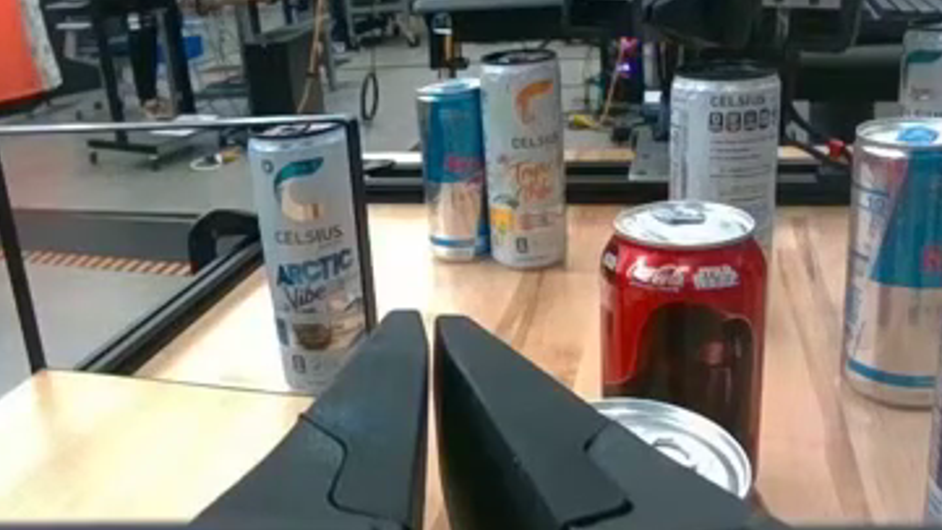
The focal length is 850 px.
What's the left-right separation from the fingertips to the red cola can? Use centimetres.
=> 11.6 cm right
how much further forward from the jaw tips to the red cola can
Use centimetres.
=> about 19.7 cm
